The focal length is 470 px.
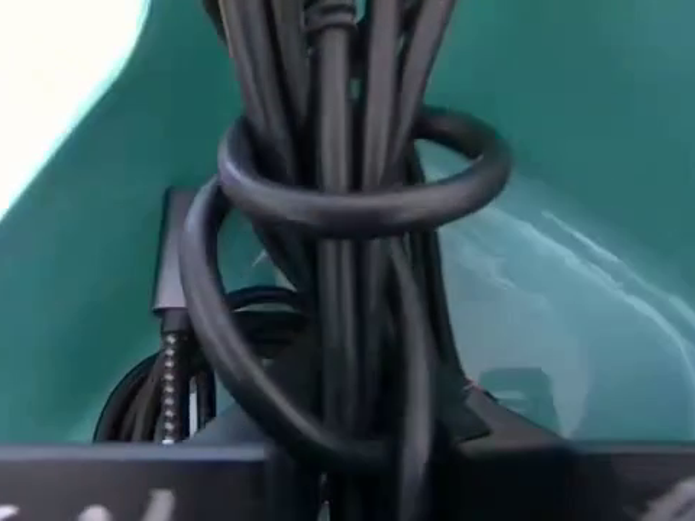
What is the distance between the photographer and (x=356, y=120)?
75 millimetres

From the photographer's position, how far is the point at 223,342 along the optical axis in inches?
2.59

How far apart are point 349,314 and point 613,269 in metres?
0.10

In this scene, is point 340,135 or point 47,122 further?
point 47,122

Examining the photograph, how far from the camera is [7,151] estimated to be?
0.16 metres

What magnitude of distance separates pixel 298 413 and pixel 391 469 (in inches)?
0.69

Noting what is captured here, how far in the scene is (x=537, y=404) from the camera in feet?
0.46

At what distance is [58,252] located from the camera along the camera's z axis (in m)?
0.11

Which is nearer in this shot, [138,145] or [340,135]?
[340,135]

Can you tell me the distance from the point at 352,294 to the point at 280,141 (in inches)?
1.09

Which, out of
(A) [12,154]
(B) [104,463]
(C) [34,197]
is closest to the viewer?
(B) [104,463]

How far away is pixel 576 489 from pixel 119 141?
0.11 meters

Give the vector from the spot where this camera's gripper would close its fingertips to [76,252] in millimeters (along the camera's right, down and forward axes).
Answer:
(-70, -21, 3)

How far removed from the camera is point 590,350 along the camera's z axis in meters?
0.14

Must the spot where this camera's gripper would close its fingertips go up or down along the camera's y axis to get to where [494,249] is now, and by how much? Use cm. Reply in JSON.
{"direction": "up", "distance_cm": 2.2}

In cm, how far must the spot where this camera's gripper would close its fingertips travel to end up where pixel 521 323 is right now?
6.1

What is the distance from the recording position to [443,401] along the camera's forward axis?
0.244 feet

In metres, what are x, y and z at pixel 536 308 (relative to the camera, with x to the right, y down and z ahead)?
(0.056, 0.014, 0.144)

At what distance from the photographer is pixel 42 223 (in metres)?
0.10

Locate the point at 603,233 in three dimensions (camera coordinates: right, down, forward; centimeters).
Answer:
(7.4, -0.8, 14.3)

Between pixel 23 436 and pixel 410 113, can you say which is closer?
pixel 410 113

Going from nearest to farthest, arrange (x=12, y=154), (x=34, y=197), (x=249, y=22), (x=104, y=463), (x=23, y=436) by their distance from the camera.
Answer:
(x=104, y=463), (x=249, y=22), (x=34, y=197), (x=23, y=436), (x=12, y=154)

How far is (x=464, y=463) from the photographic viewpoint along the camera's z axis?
0.209 feet

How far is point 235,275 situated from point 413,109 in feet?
0.30

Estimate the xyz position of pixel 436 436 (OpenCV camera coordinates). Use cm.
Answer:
(1.3, 2.7, 7.2)

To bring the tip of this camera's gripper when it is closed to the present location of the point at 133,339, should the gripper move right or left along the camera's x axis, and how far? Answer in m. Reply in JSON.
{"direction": "left", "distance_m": 0.068}

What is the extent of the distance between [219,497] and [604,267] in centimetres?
13.9
